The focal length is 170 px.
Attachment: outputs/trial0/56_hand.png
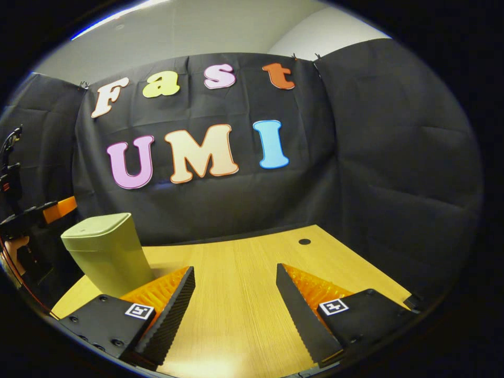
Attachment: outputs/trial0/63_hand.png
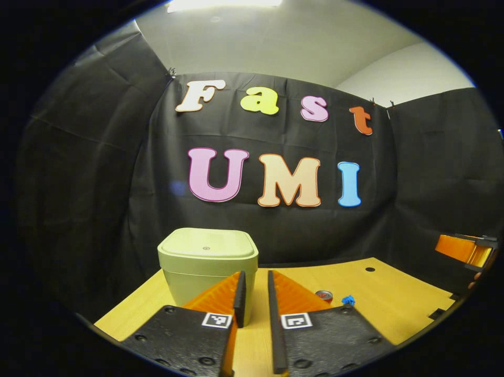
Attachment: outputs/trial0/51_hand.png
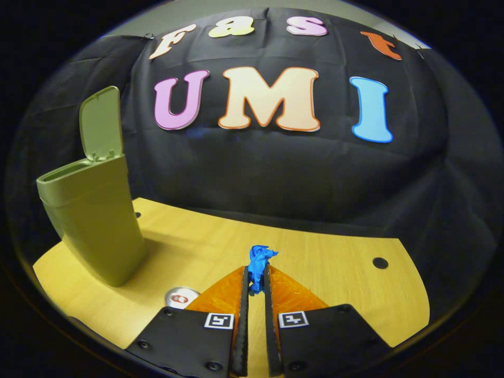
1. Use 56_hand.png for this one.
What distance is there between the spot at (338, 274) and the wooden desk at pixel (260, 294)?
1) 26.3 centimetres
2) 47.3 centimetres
1
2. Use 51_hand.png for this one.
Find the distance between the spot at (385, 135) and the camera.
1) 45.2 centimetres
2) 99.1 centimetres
1
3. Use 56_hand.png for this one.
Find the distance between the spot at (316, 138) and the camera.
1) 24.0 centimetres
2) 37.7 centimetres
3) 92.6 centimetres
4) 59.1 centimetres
3
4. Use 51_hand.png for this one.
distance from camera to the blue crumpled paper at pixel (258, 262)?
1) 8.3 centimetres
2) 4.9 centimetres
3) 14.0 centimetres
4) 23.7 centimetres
3
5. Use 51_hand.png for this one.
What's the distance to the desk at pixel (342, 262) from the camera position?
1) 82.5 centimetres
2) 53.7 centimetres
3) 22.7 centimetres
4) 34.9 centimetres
4
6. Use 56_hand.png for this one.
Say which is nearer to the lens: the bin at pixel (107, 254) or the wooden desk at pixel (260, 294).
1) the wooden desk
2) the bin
2
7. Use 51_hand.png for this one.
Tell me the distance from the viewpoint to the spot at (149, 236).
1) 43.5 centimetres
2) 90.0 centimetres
1
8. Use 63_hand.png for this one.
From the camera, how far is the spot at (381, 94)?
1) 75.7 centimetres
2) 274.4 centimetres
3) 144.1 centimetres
1
